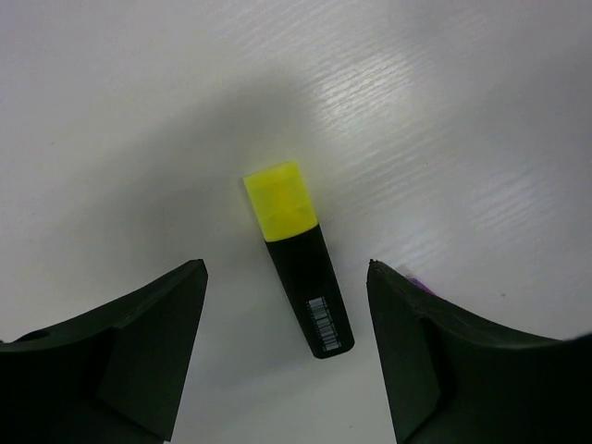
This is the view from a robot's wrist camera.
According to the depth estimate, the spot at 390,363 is 111 mm from the camera.
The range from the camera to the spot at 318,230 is 175 mm.
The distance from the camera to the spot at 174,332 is 112 mm.
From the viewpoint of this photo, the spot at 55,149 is 171 mm away.
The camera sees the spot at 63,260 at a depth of 185 mm.
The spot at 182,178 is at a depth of 176 mm.
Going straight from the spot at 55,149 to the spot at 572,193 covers 257 mm.
